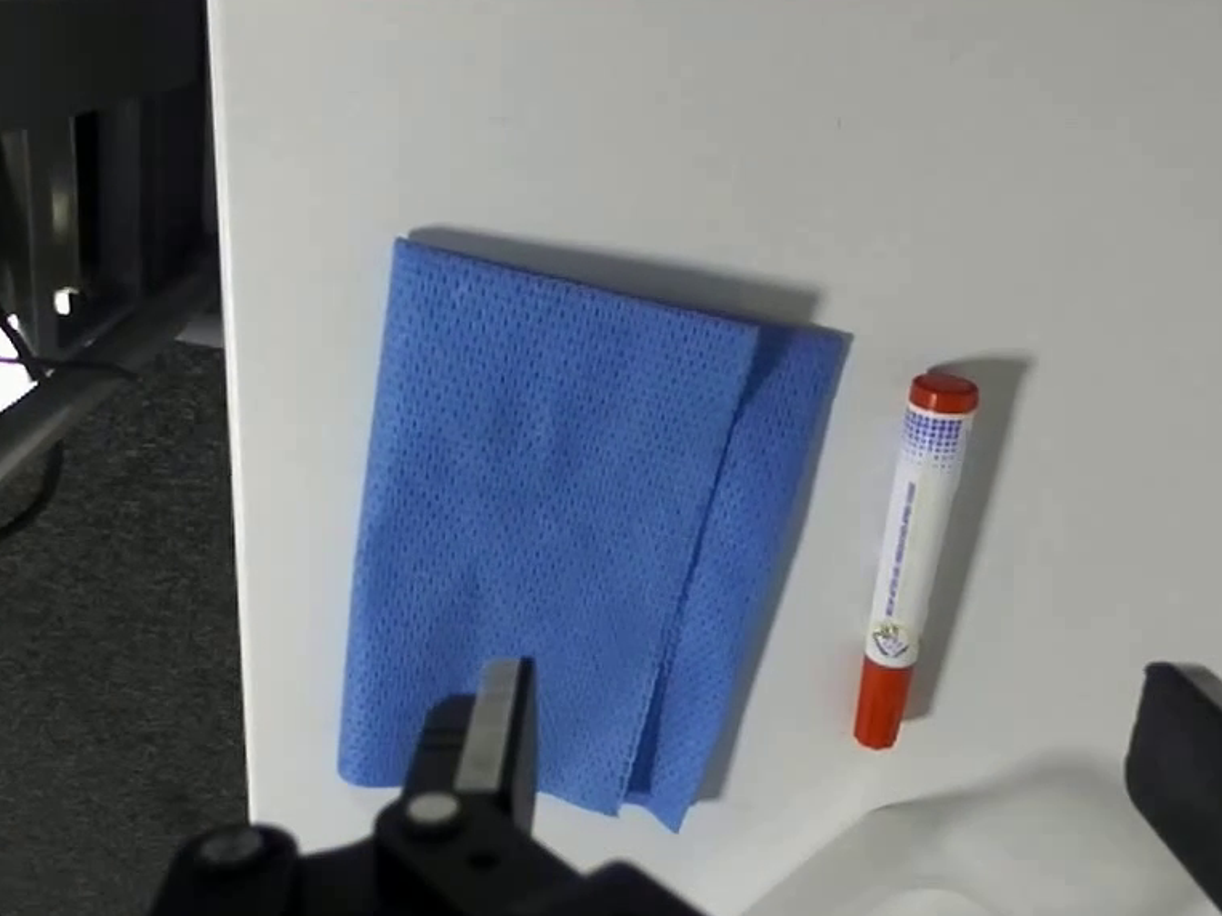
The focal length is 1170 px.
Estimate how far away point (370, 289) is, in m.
0.341
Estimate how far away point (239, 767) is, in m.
1.568
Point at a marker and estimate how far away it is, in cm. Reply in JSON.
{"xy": [939, 394], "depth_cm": 34.0}
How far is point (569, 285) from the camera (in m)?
0.328
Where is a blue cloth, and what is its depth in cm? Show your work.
Pixel: (598, 418)
Opposite edges: (362, 508), (767, 594)
Size in the image = √((767 − 362)² + (594 − 508)²) = 414 px
True size ≈ 13.1 cm
Distance = focal length × true size / size in the image = 1170 × 13.1 / 414 = 37.0 cm
